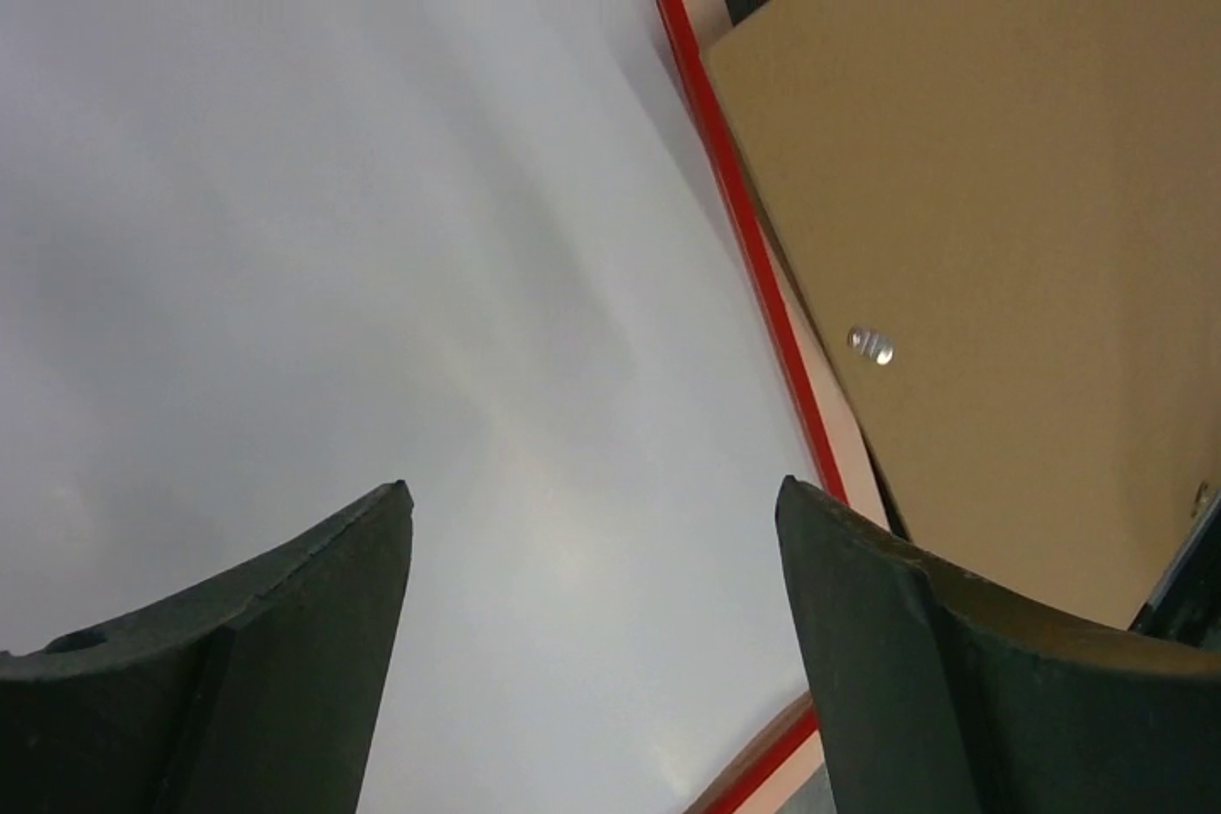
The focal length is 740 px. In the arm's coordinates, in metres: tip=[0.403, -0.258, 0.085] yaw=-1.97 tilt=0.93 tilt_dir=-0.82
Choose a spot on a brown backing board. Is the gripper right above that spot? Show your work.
Brown backing board: at (1009, 151)
Where the gripper would land: (477, 460)
Gap right in the picture ≈ 0.223 m
Gap up in the picture ≈ 0.115 m
Picture right, in the arm's axes = (cos(yaw), sin(yaw)) = (cos(-1.97), sin(-1.97)) = (-0.389, -0.921)
Picture up, in the arm's axes = (-sin(yaw), cos(yaw)) = (0.921, -0.389)
Move = gap right × picture right + gap up × picture up = 0.223 × (-0.389, -0.921) + 0.115 × (0.921, -0.389) = (0.019, -0.250) m
Target = tip + move = (0.403, -0.258) + (0.019, -0.250) = (0.422, -0.508) m
Distance to move = √(0.019² + (-0.250)²) = 0.251 m
Lined up (within 0.02 m)? 0.251 ≥ 0.02, so no
